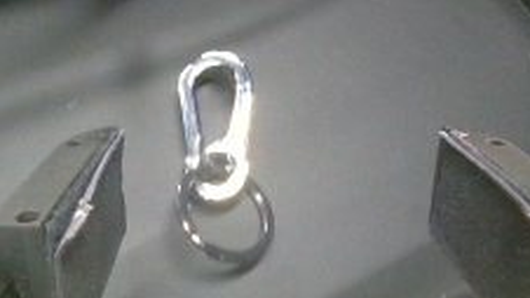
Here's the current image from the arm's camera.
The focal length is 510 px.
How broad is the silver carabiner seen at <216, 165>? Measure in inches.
0.8 in
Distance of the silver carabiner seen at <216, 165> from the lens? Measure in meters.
0.154 m
